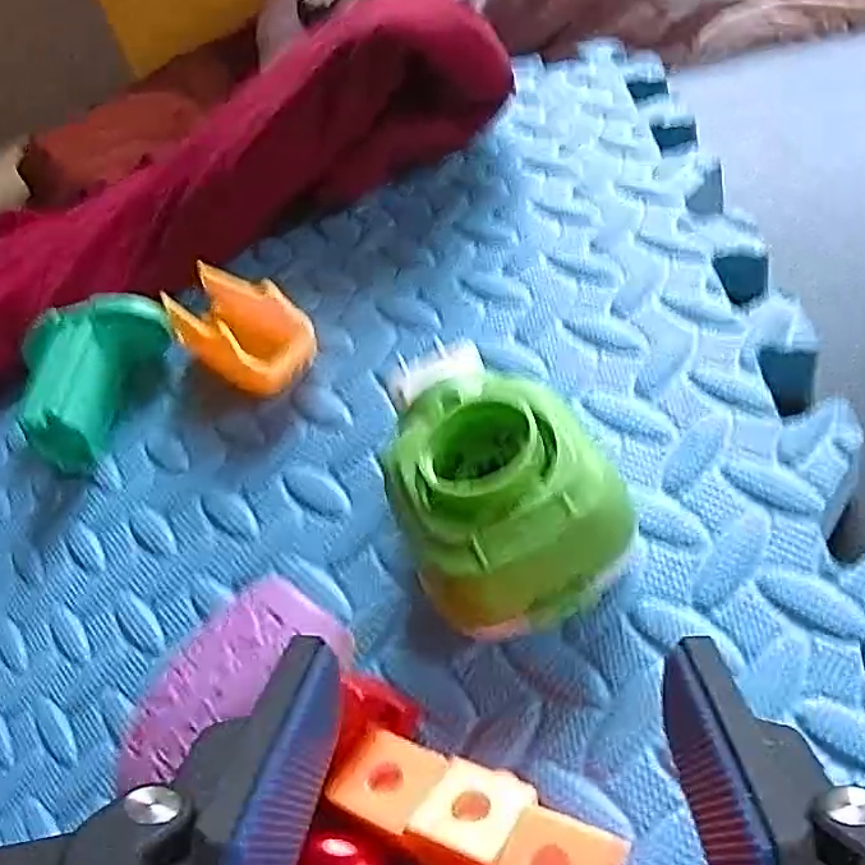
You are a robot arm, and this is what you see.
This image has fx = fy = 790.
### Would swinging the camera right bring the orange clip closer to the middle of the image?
no

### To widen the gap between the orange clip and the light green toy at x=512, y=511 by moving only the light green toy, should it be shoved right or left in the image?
right

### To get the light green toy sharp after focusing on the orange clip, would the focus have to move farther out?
no

